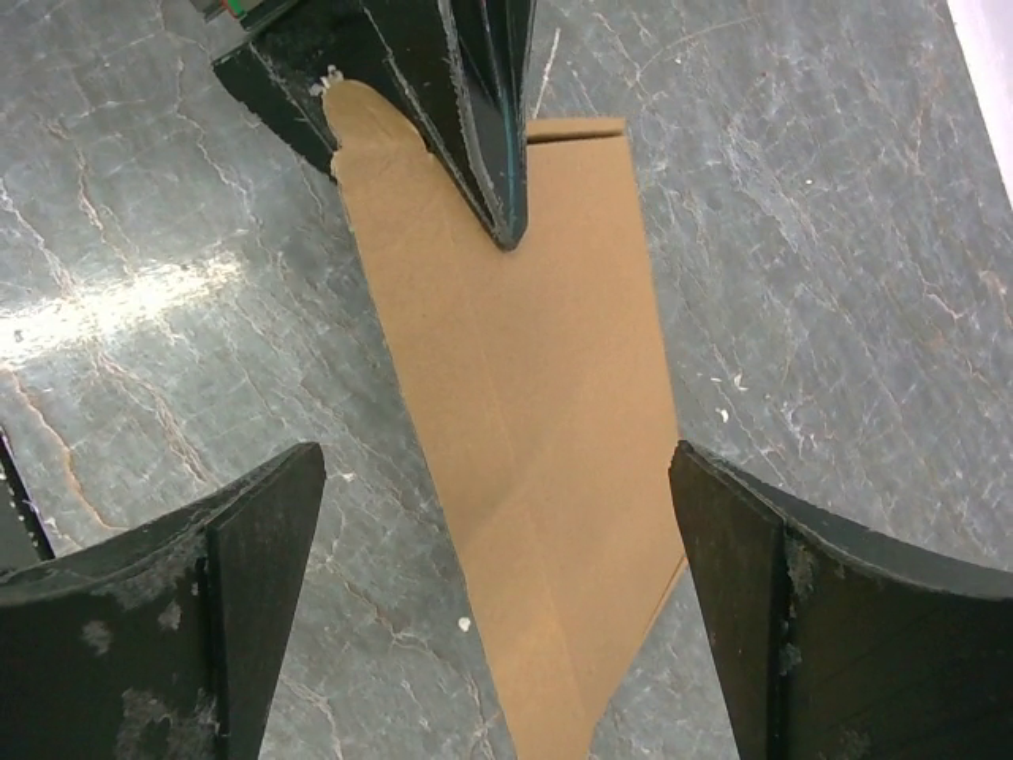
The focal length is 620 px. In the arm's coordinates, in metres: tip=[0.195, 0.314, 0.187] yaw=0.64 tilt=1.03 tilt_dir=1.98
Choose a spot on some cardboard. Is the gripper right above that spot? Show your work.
Cardboard: at (529, 349)
Where the gripper would land: (459, 455)
Offset right in the picture ≈ 0.026 m
Offset up in the picture ≈ 0.033 m
Picture right, in the arm's axes = (cos(yaw), sin(yaw)) = (cos(0.64), sin(0.64)) = (0.802, 0.597)
Picture up, in the arm's axes = (-sin(yaw), cos(yaw)) = (-0.597, 0.802)
Move = offset right × picture right + offset up × picture up = 0.026 × (0.802, 0.597) + 0.033 × (-0.597, 0.802) = (0.001, 0.042) m
Target = tip + move = (0.195, 0.314) + (0.001, 0.042) = (0.196, 0.356) m
Length of the move = √(0.001² + 0.042²) = 0.042 m
Lined up (within 0.02 m)? 0.042 ≥ 0.02, so no
